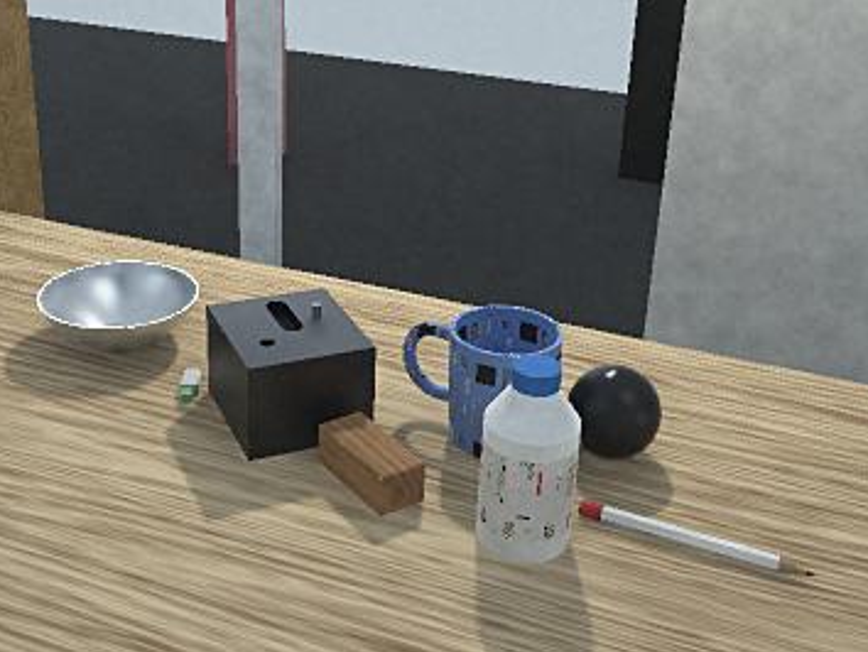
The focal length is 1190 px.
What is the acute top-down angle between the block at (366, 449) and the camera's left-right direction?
Approx. 54°.
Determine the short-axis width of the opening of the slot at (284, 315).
Approx. 16 millimetres.
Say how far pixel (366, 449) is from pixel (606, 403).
Approx. 167 millimetres.
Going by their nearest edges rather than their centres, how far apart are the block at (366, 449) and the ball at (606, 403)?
Approx. 117 millimetres.
